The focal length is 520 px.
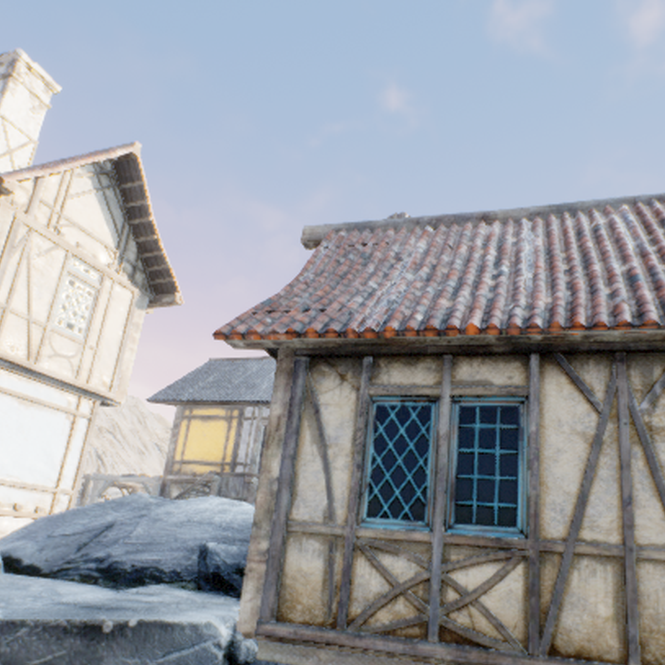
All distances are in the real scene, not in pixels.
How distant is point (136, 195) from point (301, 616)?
12.4 m

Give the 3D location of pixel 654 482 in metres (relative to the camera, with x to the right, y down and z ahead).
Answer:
(2.83, 1.31, 4.18)

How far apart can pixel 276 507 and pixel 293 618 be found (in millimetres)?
1078

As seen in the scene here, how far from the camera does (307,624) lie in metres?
4.69

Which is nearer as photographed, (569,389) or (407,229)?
(569,389)

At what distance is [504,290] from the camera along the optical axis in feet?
18.5

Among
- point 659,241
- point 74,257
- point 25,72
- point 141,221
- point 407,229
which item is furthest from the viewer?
point 25,72

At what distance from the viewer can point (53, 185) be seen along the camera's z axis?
13.0m

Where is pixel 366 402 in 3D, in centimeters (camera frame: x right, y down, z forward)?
(38, 75, 539)

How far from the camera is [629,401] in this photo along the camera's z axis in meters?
4.51

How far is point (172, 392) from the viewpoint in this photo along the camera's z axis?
21209mm

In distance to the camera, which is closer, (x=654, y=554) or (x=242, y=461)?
(x=654, y=554)

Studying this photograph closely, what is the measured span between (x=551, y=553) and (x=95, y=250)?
1276 cm

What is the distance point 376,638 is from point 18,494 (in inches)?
386

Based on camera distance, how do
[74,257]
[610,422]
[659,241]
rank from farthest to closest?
1. [74,257]
2. [659,241]
3. [610,422]

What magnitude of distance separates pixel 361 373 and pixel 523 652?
3.06 metres

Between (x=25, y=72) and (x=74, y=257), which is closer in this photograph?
(x=74, y=257)

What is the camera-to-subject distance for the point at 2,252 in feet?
38.0

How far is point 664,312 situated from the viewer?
4.54 meters

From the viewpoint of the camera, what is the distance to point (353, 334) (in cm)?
534

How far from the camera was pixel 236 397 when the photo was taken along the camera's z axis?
1978cm

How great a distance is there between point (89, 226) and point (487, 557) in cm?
1254

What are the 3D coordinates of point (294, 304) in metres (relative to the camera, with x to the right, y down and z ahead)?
(-0.42, -0.29, 6.46)
